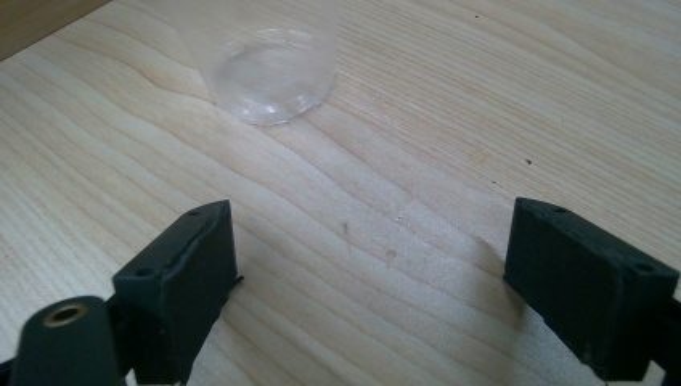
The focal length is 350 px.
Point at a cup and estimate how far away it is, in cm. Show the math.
Location: (260, 42)
Edges: (196, 62), (334, 62)
Apparent span = 334 - 196 = 138 px
Real span ≈ 5.6 cm
Distance = focal length × real span / apparent span = 350 × 5.6 / 138 = 14.2 cm
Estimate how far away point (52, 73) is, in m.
0.14
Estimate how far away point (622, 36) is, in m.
0.15
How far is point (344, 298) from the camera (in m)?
0.10
